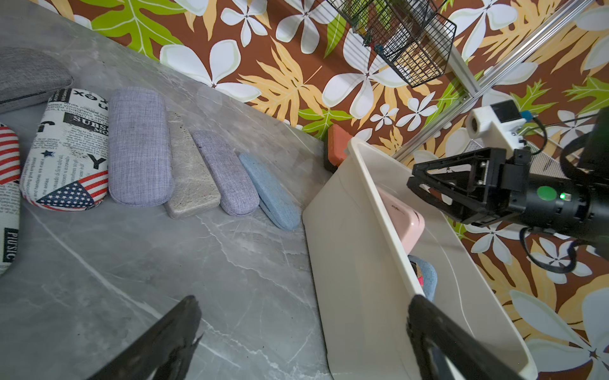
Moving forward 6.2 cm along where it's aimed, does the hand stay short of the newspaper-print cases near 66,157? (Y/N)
Y

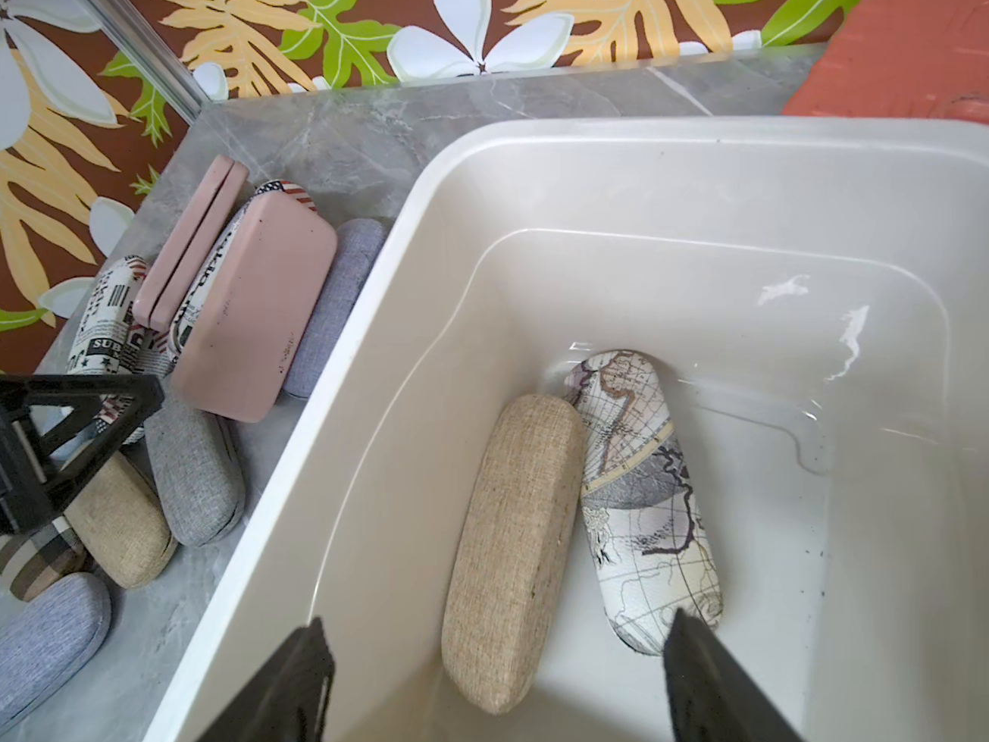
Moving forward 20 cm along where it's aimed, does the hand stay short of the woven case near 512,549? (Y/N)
N

